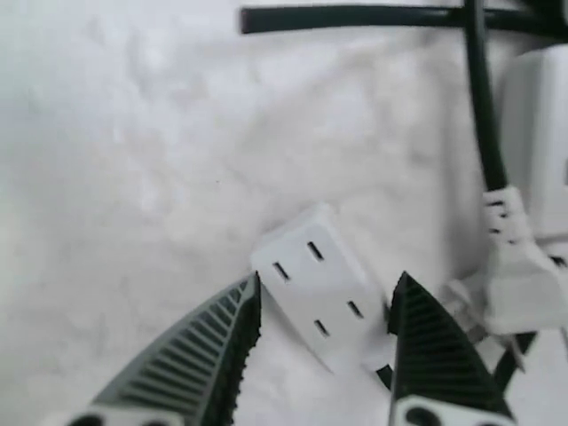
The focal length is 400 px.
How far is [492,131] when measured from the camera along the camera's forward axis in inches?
4.01

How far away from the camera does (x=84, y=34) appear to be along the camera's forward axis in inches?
4.51

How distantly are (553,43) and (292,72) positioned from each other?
0.07m

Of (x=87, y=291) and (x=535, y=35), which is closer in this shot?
(x=535, y=35)

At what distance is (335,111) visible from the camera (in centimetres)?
11.3

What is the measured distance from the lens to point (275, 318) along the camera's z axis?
0.443 ft

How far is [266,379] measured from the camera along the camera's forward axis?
142 mm

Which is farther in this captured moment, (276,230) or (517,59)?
(276,230)

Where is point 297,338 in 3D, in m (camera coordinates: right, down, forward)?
(0.008, 0.044, 0.137)

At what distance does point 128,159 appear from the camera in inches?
4.88

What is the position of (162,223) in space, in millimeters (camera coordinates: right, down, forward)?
(-36, 5, 129)

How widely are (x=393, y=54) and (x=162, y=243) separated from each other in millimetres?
89

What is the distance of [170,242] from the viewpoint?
5.15 inches

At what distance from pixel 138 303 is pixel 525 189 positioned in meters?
0.12

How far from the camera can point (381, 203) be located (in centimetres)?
12.0

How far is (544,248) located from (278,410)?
0.333 feet

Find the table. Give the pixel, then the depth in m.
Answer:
[134, 177], 0.126 m

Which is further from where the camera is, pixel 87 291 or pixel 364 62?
pixel 87 291
